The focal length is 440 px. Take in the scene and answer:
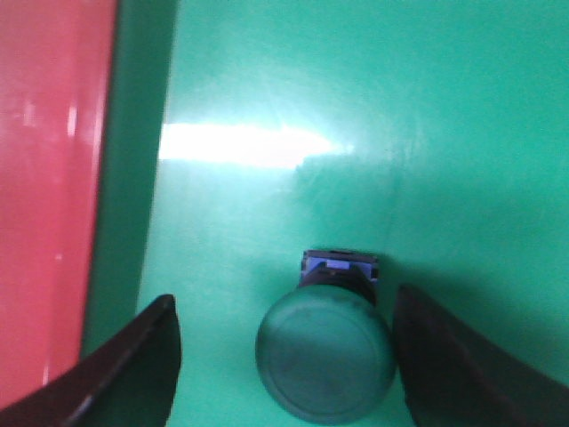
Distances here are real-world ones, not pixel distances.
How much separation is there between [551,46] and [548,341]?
119mm

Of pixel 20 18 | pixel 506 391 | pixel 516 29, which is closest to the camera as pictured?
pixel 506 391

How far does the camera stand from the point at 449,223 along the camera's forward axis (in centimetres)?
18.4

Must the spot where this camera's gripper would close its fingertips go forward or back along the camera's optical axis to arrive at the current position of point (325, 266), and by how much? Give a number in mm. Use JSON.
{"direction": "forward", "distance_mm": 43}

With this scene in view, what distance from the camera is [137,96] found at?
186mm

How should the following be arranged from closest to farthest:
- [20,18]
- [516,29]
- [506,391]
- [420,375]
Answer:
[506,391]
[420,375]
[516,29]
[20,18]

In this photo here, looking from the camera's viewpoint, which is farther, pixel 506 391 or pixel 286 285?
pixel 286 285

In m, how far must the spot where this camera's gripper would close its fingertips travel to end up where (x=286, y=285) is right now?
0.074

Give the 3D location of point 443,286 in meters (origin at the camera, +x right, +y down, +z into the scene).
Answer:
(0.067, 0.035, 0.184)

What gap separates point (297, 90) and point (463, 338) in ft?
0.429

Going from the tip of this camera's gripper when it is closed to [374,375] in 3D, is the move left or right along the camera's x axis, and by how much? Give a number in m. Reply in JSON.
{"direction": "right", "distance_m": 0.020}

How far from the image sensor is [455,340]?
0.278ft

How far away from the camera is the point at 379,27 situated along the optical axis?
0.185m

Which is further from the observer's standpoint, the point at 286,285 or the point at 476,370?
the point at 286,285

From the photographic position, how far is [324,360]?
0.109 meters

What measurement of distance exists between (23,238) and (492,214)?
0.691 ft

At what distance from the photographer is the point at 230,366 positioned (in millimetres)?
196

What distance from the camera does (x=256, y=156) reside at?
191 millimetres

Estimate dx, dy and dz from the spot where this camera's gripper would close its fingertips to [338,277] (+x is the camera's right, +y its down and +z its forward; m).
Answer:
(0.015, -0.008, 0.026)

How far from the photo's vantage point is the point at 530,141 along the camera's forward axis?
7.12 inches

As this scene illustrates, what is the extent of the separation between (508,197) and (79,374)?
0.169 meters

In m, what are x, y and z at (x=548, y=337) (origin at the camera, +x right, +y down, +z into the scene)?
(0.109, 0.055, 0.180)

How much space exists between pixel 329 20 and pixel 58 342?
0.587 ft

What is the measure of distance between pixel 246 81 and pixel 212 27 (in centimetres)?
2.8

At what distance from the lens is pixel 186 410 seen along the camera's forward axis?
0.200 metres

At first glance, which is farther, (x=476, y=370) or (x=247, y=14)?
(x=247, y=14)

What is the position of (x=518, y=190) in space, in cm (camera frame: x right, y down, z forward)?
(9.8, -0.5, 18.2)
